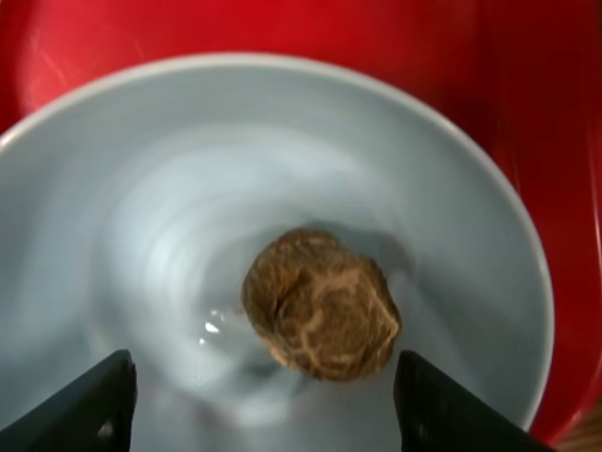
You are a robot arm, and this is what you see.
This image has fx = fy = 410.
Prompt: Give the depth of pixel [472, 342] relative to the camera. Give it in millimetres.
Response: Looks like 101 millimetres.

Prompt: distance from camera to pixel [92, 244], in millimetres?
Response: Pixel [92, 244] sits about 97 millimetres away.

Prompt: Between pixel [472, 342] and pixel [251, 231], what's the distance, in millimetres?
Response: I get 61 millimetres.

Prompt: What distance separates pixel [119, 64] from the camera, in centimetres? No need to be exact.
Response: Maybe 10 centimetres.

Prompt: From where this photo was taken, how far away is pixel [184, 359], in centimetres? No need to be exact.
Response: It's about 12 centimetres away.

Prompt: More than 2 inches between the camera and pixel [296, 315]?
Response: Yes

